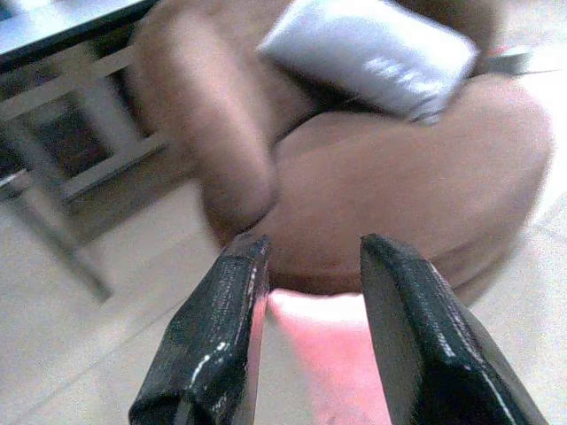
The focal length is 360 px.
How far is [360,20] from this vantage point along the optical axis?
0.723 meters

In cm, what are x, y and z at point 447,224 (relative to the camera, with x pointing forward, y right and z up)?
(55.7, 24.8, -1.7)

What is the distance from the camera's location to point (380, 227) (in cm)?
56.9

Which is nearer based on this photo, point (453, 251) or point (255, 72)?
point (453, 251)

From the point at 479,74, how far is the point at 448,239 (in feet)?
1.803

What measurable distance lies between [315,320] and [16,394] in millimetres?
894

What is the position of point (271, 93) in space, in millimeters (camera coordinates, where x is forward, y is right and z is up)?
(824, -36, 275)

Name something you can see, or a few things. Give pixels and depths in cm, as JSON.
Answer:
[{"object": "sofa", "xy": [399, 187], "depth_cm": 60.4}]

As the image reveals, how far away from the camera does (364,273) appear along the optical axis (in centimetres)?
9.8

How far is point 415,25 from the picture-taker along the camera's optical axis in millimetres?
738

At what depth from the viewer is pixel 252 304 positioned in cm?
6.8

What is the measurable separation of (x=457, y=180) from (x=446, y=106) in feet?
0.746

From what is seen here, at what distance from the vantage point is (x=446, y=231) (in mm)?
555

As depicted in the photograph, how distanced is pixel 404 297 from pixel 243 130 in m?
0.585

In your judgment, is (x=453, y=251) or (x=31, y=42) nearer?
(x=453, y=251)

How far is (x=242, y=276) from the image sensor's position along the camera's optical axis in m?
0.071

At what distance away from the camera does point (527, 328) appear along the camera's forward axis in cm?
74.4

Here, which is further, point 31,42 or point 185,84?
point 31,42
